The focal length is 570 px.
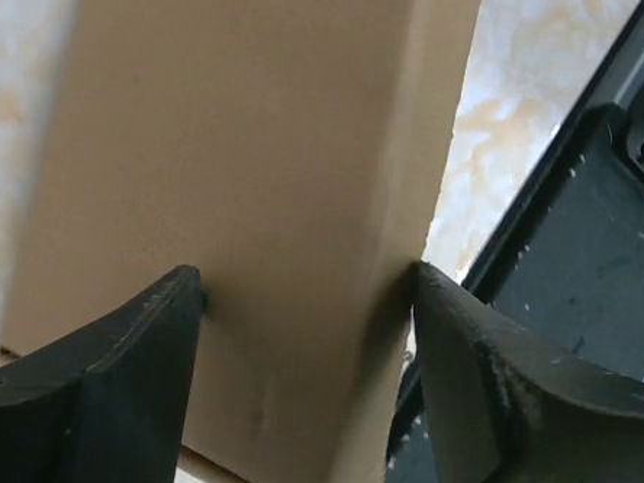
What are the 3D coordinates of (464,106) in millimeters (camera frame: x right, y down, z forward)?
(71, -67, 282)

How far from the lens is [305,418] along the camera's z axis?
0.14m

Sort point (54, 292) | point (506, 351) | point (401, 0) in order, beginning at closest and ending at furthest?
point (506, 351) < point (401, 0) < point (54, 292)

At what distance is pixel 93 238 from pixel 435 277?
112 mm

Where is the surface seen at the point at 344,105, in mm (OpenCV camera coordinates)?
(6, -34, 141)

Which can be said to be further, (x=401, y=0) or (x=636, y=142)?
(x=636, y=142)

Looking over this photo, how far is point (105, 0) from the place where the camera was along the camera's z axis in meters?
0.19

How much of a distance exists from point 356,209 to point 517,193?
7.50 inches

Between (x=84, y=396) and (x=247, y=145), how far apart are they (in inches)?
3.57

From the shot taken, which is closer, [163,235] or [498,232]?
[163,235]

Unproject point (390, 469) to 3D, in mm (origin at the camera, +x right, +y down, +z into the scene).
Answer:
(33, 110, 282)

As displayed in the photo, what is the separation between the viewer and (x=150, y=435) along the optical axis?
103 millimetres

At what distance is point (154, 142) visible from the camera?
16.9 cm

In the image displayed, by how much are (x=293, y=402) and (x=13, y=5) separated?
0.588 ft

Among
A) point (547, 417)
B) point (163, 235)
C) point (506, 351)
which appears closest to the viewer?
point (547, 417)

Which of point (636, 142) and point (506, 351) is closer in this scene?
point (506, 351)

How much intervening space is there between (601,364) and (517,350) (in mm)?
267

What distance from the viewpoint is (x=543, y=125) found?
30.2cm

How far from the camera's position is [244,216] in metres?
0.15

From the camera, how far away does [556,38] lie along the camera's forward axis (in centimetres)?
30.0

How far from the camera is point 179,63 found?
6.55 inches

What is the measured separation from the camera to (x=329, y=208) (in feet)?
0.45
